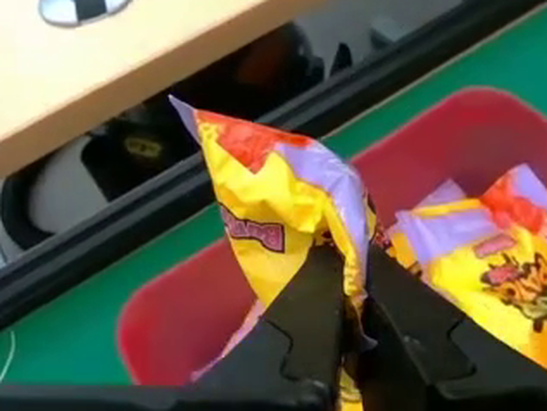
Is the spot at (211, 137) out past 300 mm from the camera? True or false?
False.

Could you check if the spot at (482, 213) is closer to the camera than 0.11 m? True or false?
False.

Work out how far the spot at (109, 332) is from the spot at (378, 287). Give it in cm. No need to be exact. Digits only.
22

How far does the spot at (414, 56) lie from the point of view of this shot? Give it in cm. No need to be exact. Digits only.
33

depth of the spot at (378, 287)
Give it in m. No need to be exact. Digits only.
0.09

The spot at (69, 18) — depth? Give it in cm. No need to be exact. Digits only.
39

